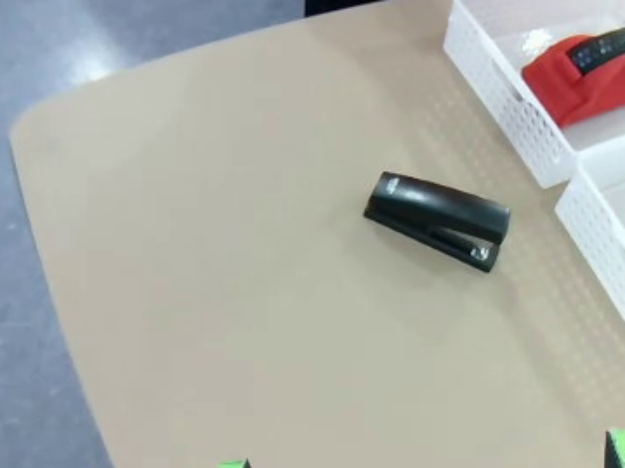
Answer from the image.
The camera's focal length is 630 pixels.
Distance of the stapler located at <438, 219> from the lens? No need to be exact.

19 in

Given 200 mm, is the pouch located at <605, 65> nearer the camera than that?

No

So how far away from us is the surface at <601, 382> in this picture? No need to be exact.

19 in

